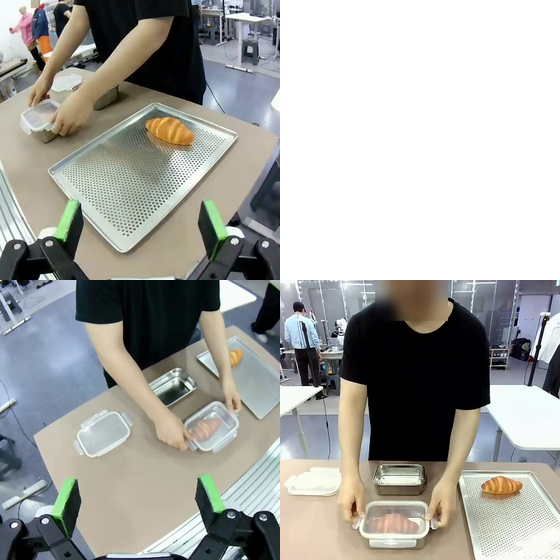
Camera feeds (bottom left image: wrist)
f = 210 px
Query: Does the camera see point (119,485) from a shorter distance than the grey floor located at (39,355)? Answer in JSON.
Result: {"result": true}
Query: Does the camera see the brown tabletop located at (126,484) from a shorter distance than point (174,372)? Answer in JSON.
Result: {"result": true}
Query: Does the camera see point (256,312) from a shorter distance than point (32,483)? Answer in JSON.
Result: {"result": false}
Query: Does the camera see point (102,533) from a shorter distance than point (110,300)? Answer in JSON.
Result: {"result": false}
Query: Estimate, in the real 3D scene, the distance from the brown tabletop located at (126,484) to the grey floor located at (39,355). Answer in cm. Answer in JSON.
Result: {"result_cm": 222.0}
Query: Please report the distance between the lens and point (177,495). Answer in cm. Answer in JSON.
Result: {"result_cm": 67.5}
